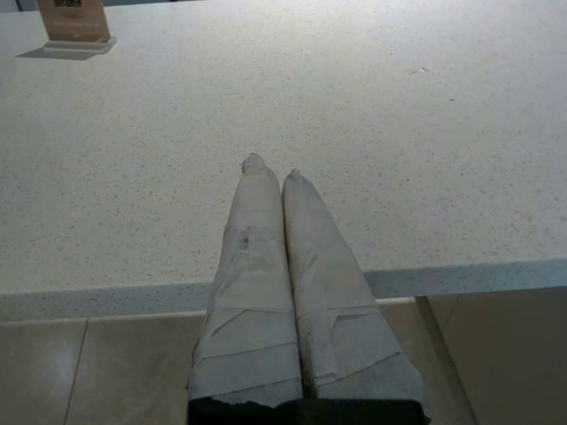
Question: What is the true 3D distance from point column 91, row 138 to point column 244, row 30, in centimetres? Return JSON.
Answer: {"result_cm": 31.7}

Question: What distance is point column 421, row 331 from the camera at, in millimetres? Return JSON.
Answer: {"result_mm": 1285}

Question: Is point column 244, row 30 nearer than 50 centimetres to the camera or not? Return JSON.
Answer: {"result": false}

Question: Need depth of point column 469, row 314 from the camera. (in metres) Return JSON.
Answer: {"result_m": 1.088}

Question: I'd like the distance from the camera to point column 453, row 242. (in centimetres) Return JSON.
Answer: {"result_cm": 37.7}

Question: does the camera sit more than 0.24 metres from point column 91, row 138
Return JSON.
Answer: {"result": true}

